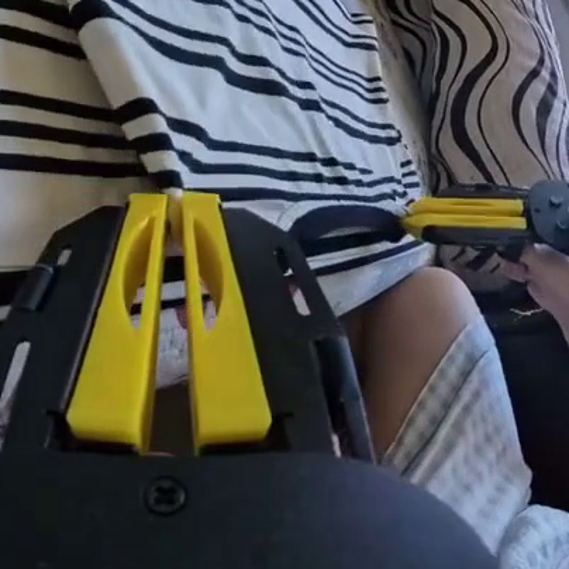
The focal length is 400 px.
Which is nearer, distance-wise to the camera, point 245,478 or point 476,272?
point 245,478

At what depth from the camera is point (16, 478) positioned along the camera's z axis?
0.156 ft

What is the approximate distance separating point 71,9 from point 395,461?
0.429 m

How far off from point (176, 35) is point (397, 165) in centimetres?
36.7

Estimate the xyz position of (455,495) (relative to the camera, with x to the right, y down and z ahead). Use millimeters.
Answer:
(151, 181, 311)

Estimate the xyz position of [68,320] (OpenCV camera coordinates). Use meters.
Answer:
(-0.044, 0.009, 0.075)

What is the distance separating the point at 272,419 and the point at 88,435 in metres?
0.033

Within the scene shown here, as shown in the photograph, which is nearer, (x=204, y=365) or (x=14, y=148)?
(x=204, y=365)

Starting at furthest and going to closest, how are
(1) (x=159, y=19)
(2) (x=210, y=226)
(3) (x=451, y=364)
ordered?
(3) (x=451, y=364) → (1) (x=159, y=19) → (2) (x=210, y=226)

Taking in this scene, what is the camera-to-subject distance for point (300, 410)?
7.3 centimetres

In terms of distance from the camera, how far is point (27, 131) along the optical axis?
0.448 feet

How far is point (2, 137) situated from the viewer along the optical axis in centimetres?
12.7

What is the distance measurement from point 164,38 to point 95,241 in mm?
178

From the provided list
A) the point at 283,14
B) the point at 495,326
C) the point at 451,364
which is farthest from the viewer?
the point at 495,326

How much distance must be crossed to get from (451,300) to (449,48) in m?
0.518

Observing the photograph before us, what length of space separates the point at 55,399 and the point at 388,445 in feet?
1.235

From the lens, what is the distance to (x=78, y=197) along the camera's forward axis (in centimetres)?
15.7

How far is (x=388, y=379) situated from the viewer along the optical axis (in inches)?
17.68

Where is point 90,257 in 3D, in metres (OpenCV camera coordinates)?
(-0.046, -0.005, 0.088)

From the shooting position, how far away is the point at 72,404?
0.064m

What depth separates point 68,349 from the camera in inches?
2.76

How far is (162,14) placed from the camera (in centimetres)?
20.2
